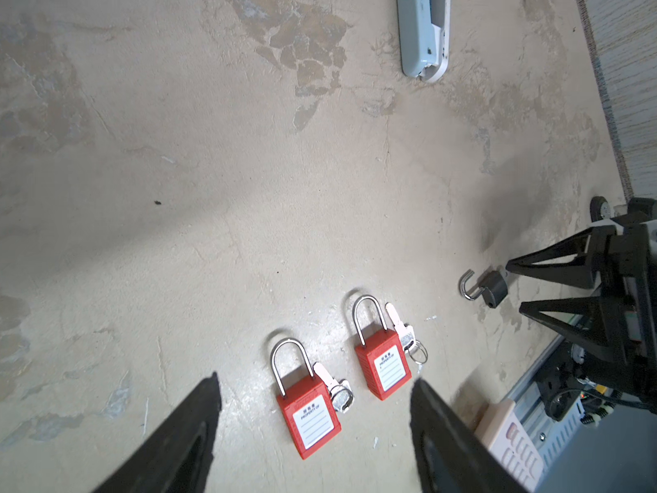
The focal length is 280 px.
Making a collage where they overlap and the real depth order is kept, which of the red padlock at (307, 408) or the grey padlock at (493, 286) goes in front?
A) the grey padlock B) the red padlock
B
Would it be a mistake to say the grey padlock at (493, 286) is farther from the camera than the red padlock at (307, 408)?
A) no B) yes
A
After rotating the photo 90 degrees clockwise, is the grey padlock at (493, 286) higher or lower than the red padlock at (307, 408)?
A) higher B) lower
B
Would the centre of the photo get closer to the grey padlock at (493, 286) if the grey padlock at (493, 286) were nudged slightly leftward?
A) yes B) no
A
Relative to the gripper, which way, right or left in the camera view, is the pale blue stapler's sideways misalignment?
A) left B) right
B
